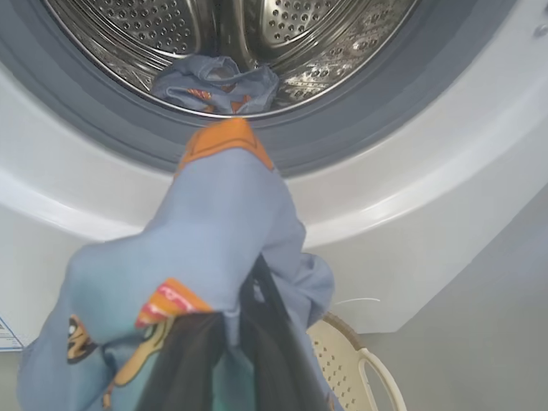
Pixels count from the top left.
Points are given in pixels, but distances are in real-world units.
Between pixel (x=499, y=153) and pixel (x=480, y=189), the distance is 4 centimetres.
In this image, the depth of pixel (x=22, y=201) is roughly 23 centimetres.
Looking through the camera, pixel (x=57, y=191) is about 24 centimetres away.
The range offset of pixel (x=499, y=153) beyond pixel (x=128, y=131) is 6 centimetres.
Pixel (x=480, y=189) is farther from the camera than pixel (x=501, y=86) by 6 centimetres.
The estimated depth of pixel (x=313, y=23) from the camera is 49 centimetres.
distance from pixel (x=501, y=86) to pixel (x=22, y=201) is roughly 35 centimetres
